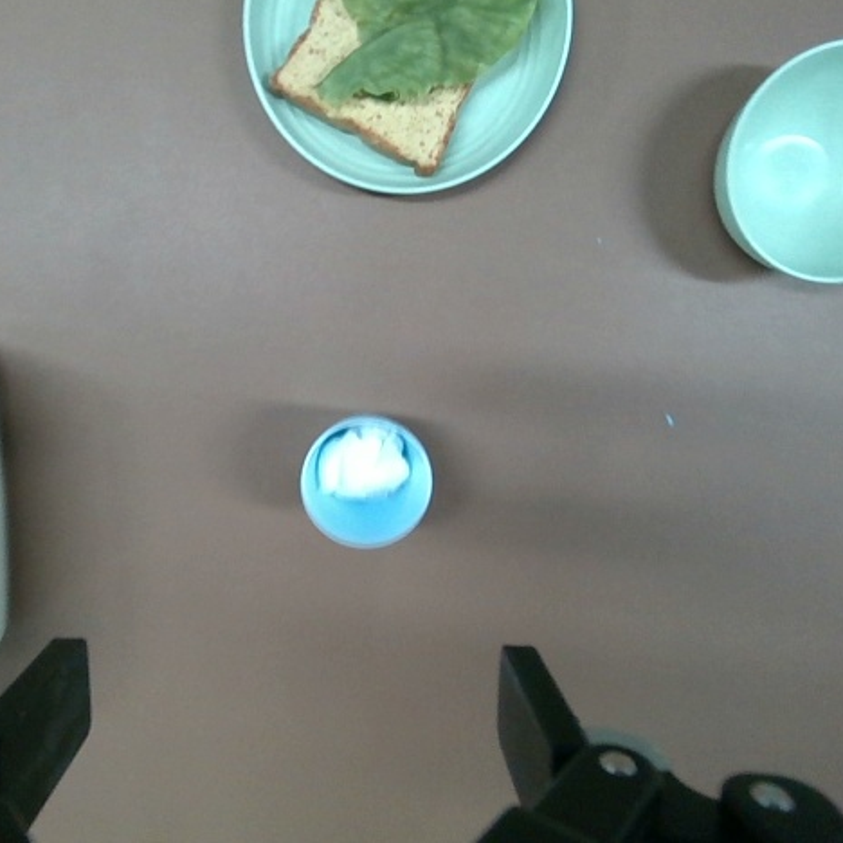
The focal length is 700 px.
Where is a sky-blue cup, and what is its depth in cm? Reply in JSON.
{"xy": [375, 519], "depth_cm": 45.2}
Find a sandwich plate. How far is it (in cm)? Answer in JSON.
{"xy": [510, 96], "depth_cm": 43.8}
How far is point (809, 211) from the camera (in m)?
0.445
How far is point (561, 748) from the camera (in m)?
0.113
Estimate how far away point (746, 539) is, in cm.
49.7
